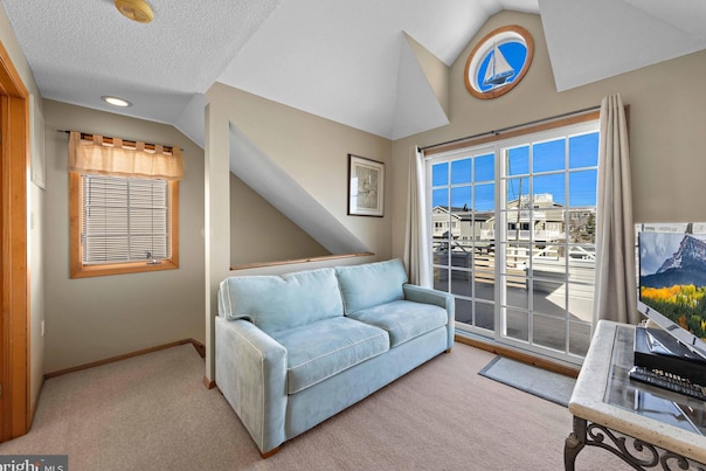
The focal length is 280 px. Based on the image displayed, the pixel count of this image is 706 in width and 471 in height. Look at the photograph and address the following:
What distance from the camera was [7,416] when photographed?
168 cm

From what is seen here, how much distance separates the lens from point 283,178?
275 centimetres

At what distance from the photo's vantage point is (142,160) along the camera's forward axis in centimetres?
267

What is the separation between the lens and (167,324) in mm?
2937

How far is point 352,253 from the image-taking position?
11.6ft

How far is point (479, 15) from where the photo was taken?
2.55m

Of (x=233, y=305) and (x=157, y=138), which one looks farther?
(x=157, y=138)

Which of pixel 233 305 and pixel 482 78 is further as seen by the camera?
pixel 482 78

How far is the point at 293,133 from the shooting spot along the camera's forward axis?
8.64ft

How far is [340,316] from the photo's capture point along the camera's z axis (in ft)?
8.09

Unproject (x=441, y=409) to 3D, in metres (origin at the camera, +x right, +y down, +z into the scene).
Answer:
(0.60, 1.17, 1.91)

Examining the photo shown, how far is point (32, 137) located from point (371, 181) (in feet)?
8.76

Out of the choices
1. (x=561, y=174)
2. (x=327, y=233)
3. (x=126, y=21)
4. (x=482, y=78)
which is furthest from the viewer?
(x=327, y=233)

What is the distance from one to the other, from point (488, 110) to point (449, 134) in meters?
0.42

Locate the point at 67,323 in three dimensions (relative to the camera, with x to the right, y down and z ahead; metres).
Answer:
(-2.40, 0.74, 2.47)

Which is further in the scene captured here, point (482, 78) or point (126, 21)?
point (482, 78)

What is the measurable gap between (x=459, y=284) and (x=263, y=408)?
2.34m

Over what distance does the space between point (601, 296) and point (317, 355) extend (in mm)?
2033

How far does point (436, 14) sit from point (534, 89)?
1.07m

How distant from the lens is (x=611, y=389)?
1.00 m

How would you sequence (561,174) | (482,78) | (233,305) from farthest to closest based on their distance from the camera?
1. (482,78)
2. (561,174)
3. (233,305)

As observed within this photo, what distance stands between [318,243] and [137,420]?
264 centimetres

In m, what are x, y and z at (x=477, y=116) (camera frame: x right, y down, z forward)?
(1.24, -1.18, 2.74)
